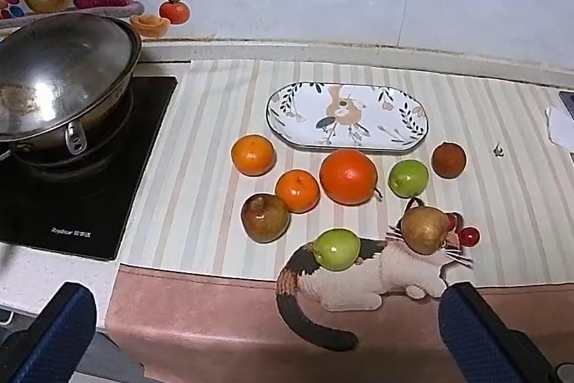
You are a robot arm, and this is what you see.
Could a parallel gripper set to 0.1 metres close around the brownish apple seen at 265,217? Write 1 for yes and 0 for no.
1
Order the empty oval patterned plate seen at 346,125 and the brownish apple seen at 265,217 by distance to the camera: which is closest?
brownish apple
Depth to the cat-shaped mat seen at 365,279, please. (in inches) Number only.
20.7
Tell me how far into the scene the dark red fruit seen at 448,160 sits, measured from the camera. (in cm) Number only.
61.0
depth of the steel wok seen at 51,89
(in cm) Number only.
53.3
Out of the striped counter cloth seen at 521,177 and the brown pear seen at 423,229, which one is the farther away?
striped counter cloth
